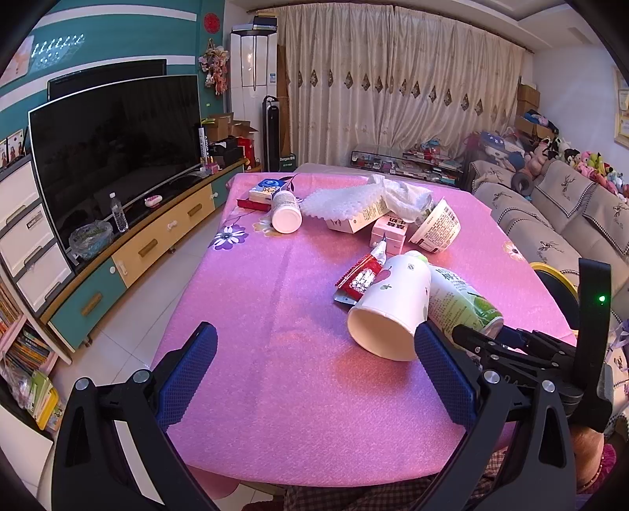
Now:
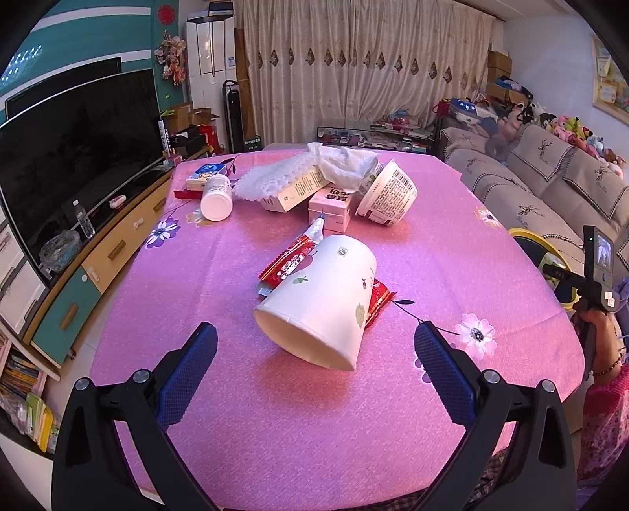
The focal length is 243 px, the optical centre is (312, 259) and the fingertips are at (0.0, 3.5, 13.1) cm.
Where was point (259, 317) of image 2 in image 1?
[353, 315]
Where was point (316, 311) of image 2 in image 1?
[401, 310]
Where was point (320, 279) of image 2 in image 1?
[399, 286]
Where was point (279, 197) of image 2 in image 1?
[350, 219]
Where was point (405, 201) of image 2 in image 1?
[451, 233]
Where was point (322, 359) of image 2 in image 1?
[394, 352]
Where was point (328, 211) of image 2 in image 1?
[389, 236]
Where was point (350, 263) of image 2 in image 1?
[417, 275]
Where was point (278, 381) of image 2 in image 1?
[355, 371]
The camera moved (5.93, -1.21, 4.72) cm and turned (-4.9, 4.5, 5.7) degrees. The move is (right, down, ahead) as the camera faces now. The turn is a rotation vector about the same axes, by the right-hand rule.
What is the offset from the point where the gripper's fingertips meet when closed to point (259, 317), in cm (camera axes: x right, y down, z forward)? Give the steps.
Match in image 1: (353, 315)
Lens distortion: small
Corrected for the turn = (353, 315) rotated by (4.9, -4.5, -5.7) degrees = (337, 290)
Shift in x = 337 − 259 = 78 px
Pixels from centre = 337 − 312 = 25 px
Depth = (focal length × move right − pixels from centre × move ahead) / shift = (243 × 5.93 − 25 × 4.72) / 78 = (1440.99 − 118) / 78 = 1322.99 / 78 = 17.0 cm
Right of the camera ≈ -3.9 cm
Down from the camera ≈ 4.2 cm
Offset = (right, down, depth) − fingertips = (-3.9, 4.2, 17.0) − (0.0, 3.5, 13.1) = (-3.9, 0.7, 3.9) cm
Between the fingers? no
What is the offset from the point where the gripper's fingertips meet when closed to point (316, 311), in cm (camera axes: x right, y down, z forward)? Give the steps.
Match in image 1: (401, 310)
Lens distortion: too large to triangulate
Depth by eye ≈ 14.4 cm
Right of the camera = (x − centre x) × depth / focal length = (316 − 312) × 14.4 / 243 = 0.2 cm
Down from the camera = (y − centre y) × depth / focal length = (311 − 259) × 14.4 / 243 = 3.1 cm
Offset = (right, down, depth) − fingertips = (0.2, 3.1, 14.4) − (0.0, 3.5, 13.1) = (0.2, -0.4, 1.3) cm
Between the fingers? maybe
